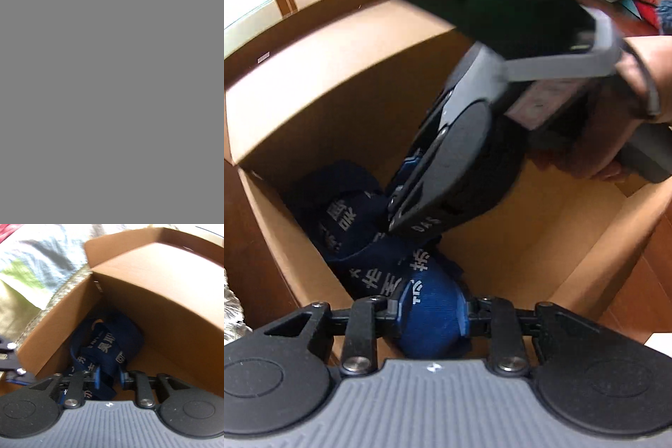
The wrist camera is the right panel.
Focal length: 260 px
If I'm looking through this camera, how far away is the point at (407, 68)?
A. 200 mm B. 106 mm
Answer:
A
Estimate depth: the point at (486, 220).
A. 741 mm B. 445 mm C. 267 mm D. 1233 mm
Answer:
C
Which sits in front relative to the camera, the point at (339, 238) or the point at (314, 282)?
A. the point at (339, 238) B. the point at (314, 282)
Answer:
B
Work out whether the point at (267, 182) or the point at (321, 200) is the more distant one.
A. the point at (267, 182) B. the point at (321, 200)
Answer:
B
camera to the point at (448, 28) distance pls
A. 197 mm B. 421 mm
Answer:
A
